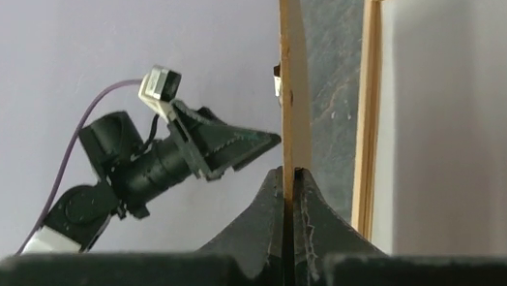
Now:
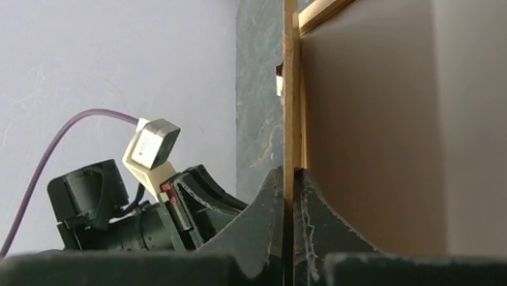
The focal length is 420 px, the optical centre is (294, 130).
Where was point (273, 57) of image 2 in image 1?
[341, 24]
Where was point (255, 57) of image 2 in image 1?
[319, 25]
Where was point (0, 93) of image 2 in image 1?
[77, 43]
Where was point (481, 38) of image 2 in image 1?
out of view
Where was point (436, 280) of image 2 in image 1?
on the gripper
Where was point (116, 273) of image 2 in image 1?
on the gripper
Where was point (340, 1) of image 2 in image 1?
out of view
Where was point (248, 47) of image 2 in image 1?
[309, 15]
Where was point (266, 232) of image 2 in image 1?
on the gripper
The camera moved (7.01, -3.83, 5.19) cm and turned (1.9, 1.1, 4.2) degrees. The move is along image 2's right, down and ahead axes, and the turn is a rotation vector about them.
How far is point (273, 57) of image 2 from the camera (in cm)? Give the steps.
Match in image 1: (341, 24)
Lens distortion: small
Corrected for the turn = (341, 24) rotated by (-1.9, -1.1, -4.2) degrees = (325, 36)
Shift in x = 325 - 273 = 52 px
Pixels from centre = 325 - 294 = 31 px
Depth = (focal length · move right - pixels from centre · move ahead) / shift = (420 · 7.01 - 31 · 5.19) / 52 = (2944.2 - 160.89) / 52 = 2783.31 / 52 = 53.5 cm
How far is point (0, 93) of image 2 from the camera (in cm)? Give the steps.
Match in image 1: (77, 43)
Lens distortion: small
Corrected for the turn = (77, 43) rotated by (-1.9, -1.1, -4.2) degrees = (63, 73)
Shift in x = 63 - 0 = 63 px
Pixels from centre = 63 - 294 = -231 px
Depth = (focal length · move right - pixels from centre · move ahead) / shift = (420 · 7.01 - (-231) · 5.19) / 63 = (2944.2 - (-1198.89)) / 63 = 4143.09 / 63 = 65.8 cm
